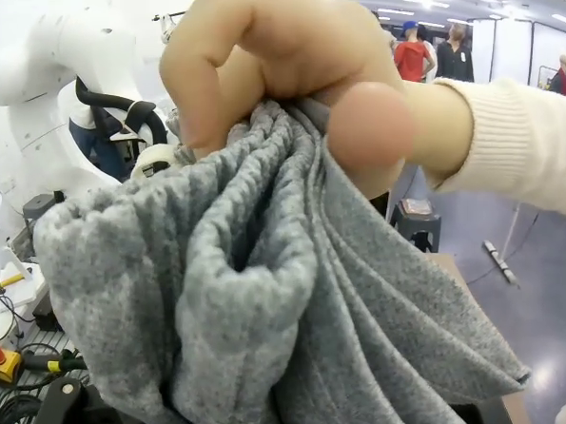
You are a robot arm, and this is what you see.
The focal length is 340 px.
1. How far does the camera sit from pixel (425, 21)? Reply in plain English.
The distance between the lens and pixel (425, 21) is 17.9 ft.
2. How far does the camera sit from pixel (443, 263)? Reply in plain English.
The distance between the lens and pixel (443, 263) is 2.6 ft.
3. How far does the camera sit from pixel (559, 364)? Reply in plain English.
The distance between the lens and pixel (559, 364) is 4.3 ft.
